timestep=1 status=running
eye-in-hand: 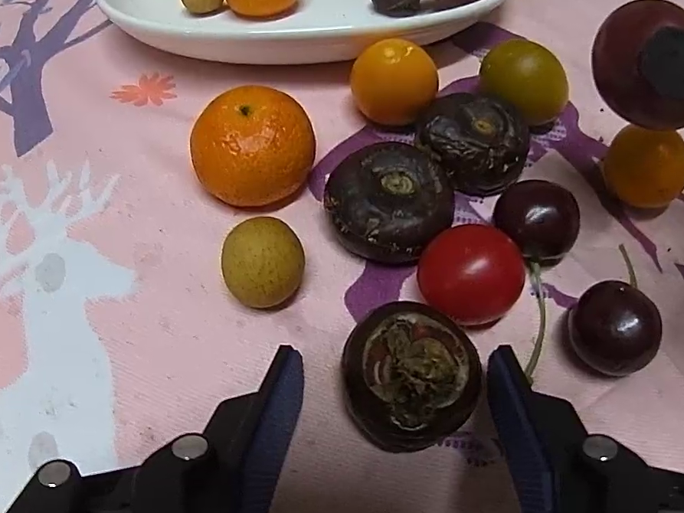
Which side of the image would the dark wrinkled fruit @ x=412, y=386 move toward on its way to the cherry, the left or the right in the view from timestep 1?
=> right
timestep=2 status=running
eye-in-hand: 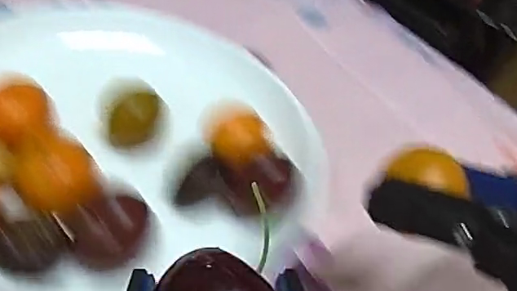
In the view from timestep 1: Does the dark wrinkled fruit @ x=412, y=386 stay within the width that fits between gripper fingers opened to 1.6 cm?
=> no
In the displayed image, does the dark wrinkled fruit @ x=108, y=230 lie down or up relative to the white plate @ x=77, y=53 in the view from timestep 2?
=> down
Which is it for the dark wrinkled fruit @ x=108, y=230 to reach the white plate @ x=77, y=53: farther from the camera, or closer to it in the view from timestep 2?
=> farther
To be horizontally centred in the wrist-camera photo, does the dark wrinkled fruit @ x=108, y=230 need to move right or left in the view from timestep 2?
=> right
